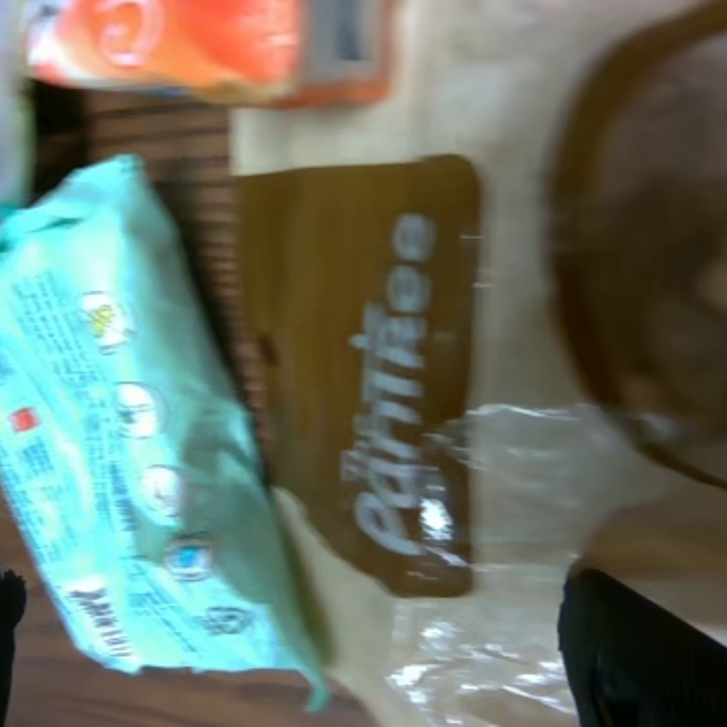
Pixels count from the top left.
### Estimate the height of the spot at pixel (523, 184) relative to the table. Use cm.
2.7

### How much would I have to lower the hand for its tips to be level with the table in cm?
4.8

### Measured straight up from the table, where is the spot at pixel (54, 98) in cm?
0.0

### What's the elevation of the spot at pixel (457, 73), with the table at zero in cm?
2.3

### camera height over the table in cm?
11.8

